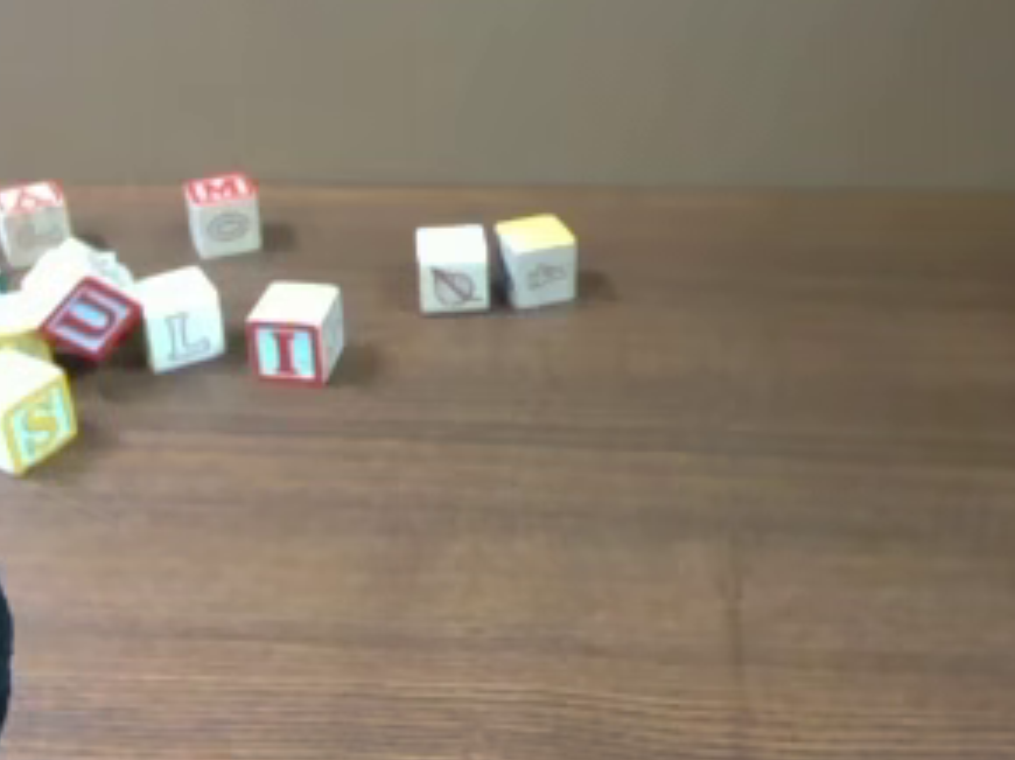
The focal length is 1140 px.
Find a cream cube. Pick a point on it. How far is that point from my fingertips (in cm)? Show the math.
Where the fingertips would meet: pixel (553, 635), depth ≈ 9.5 cm
Cream cube: pixel (453, 243), depth ≈ 50.6 cm
Forward = object depth - fingertip depth = 50.6 - 9.5 = 41.1 cm
Right of the fingertips ≈ -4.5 cm
Down from the fingertips ≈ -2.3 cm
Distance = sqrt(forward^2 + right^2 + down^2) = sqrt(41.1^2 + (-4.5)^2 + (-2.3)^2) = 41.4 cm
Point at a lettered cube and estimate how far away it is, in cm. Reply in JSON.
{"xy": [12, 411], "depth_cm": 39.3}
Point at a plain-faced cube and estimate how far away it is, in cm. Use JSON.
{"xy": [533, 239], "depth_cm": 51.0}
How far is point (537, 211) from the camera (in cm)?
61.1
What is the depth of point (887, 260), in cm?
56.3
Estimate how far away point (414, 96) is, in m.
0.621
